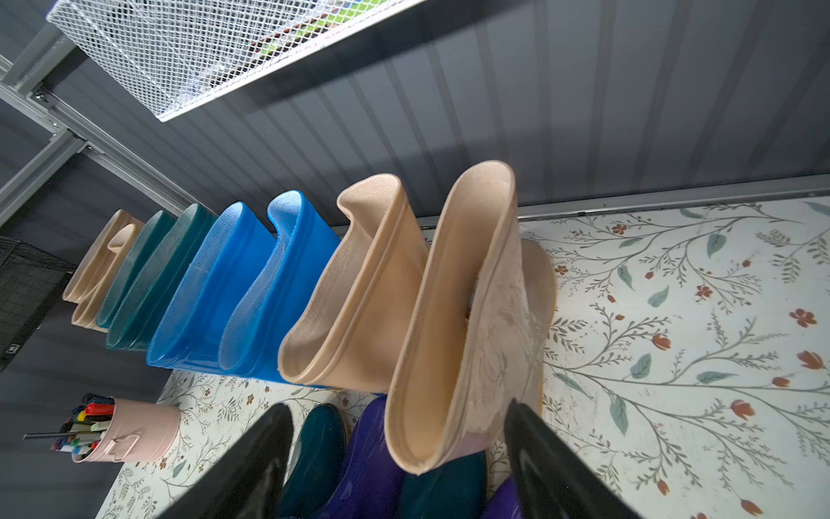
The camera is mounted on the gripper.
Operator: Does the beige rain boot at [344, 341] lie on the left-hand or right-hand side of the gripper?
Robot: left
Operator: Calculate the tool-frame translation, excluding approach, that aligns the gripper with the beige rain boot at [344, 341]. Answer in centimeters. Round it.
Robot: left by 4, then down by 4
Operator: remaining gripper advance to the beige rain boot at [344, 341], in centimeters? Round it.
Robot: 8
